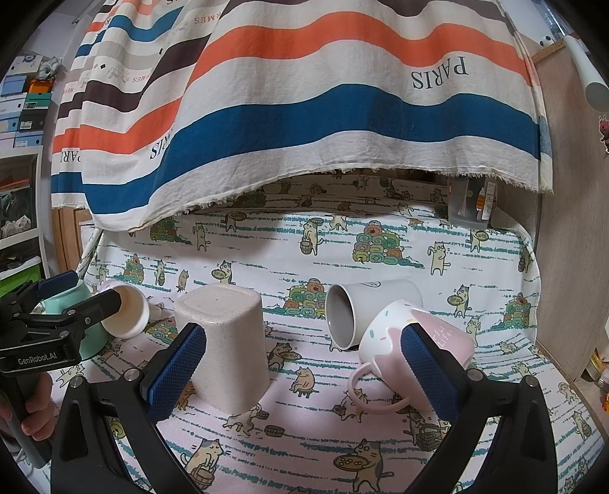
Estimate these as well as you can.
[INFO] depth reading for point 307,96: 0.274 meters.
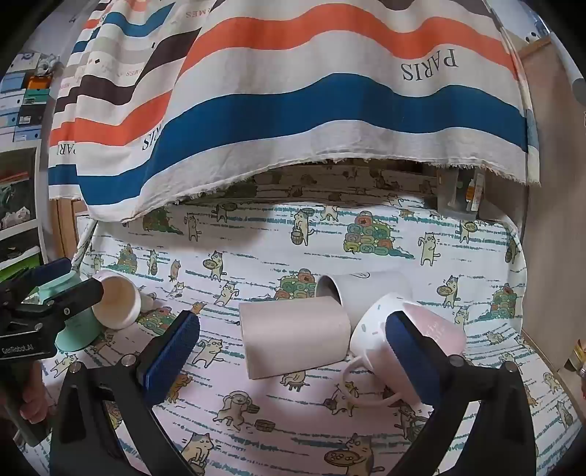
[INFO] depth reading for point 108,252: 0.419 meters.
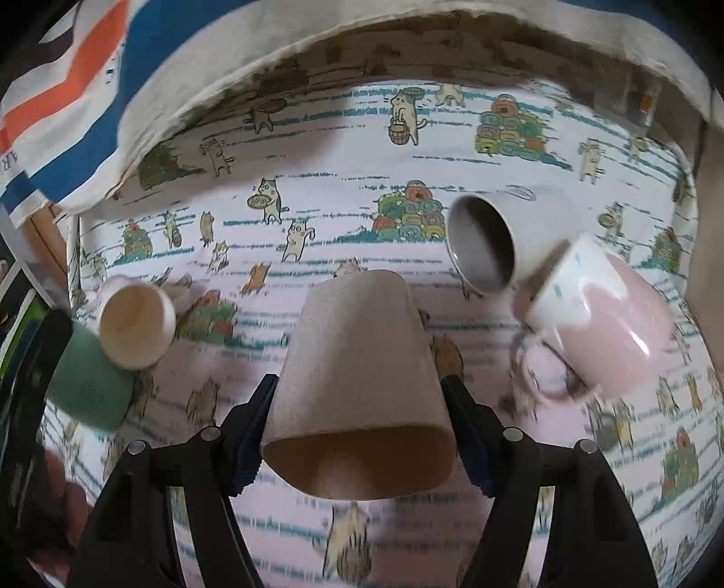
[INFO] depth reading for point 241,461: 0.068 meters.
